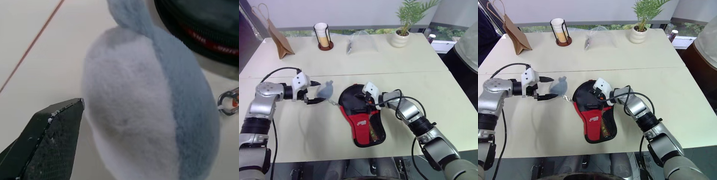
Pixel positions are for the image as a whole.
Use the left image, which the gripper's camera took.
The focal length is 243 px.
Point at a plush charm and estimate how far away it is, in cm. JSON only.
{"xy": [144, 124], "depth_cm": 9.2}
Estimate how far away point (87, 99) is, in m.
0.11
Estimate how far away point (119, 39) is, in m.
0.10
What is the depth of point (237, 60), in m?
0.16
